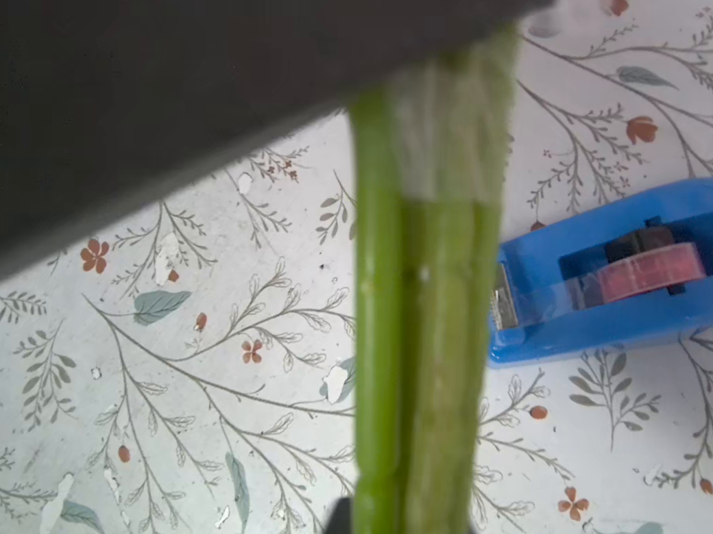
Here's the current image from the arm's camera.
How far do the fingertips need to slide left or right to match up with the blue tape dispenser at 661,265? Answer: 9.8 cm to the right.
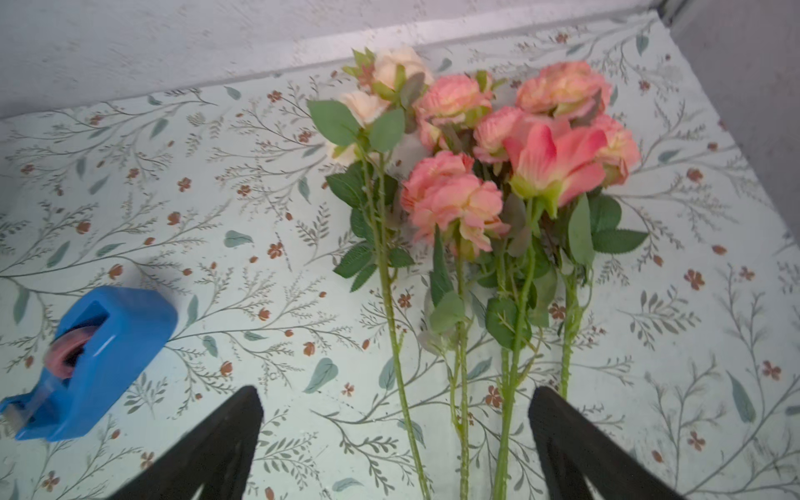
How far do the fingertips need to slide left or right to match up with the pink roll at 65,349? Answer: 26.0 cm to the left.
